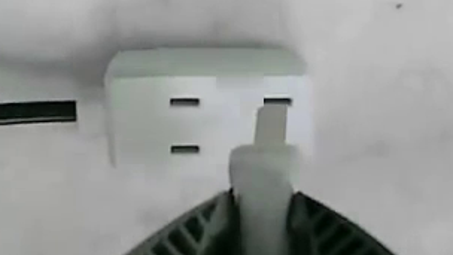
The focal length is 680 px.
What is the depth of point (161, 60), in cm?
16.5
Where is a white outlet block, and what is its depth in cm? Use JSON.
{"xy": [184, 106], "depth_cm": 16.5}
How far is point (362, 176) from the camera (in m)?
0.192
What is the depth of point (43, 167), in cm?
17.8
